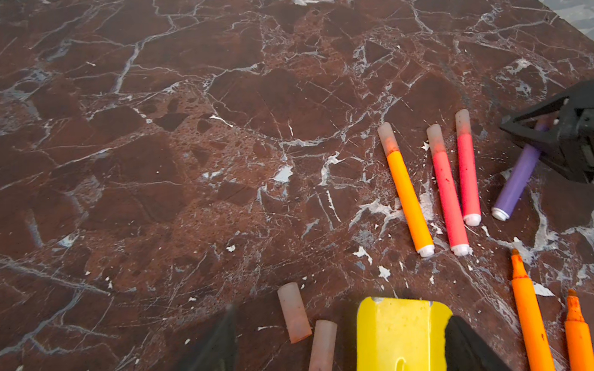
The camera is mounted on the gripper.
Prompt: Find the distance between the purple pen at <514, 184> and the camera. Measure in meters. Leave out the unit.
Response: 0.245

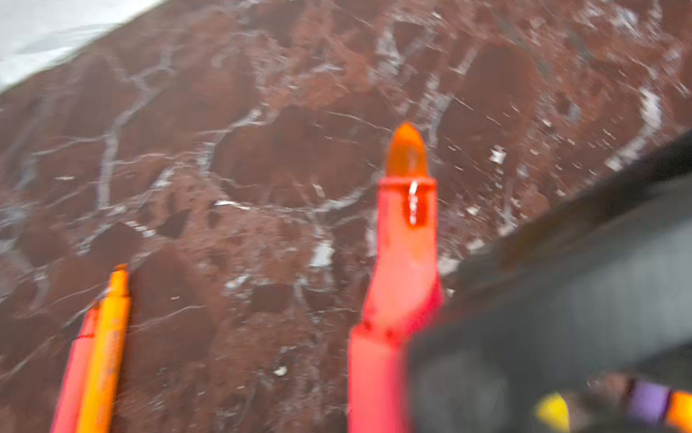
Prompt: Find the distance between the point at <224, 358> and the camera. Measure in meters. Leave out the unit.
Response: 0.286

